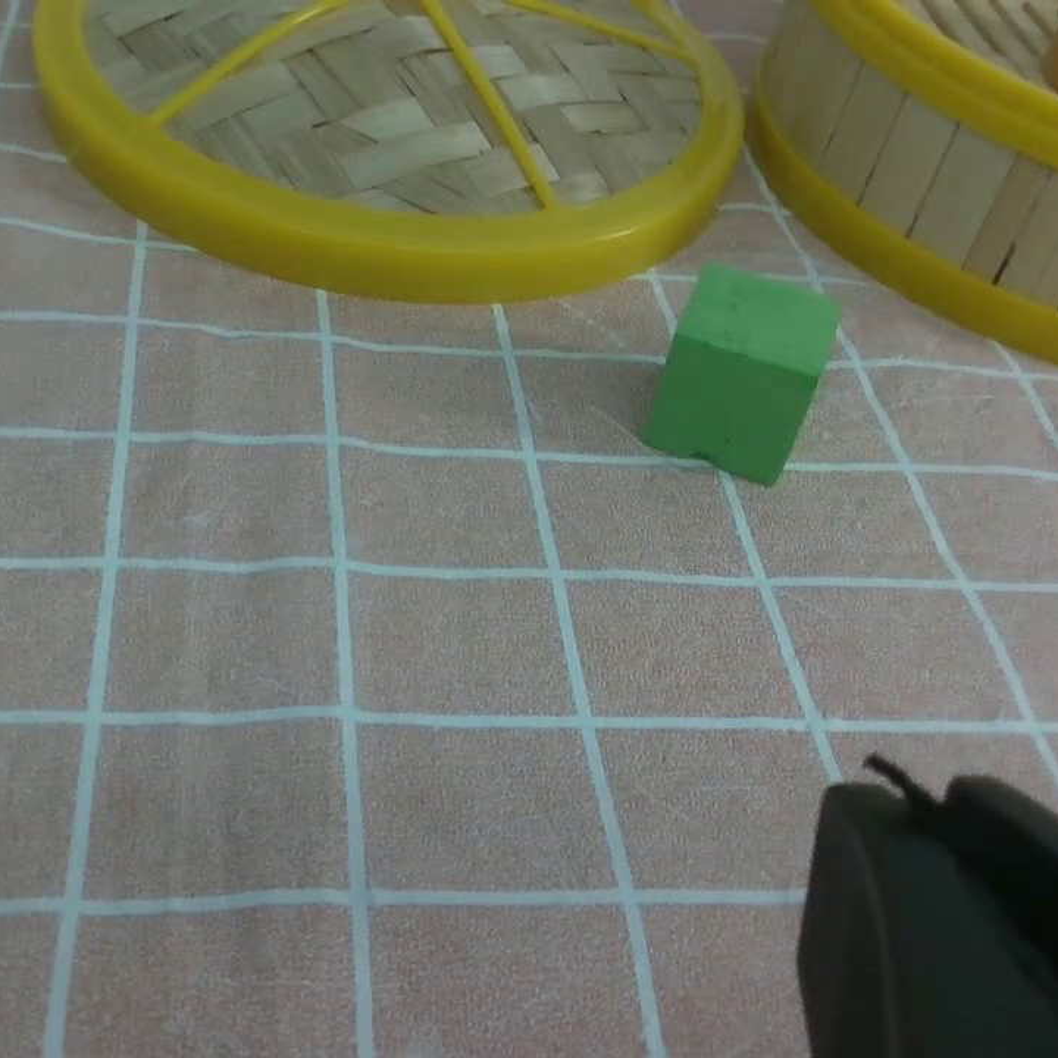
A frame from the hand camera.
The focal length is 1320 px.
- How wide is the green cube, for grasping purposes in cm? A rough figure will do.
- 3 cm.
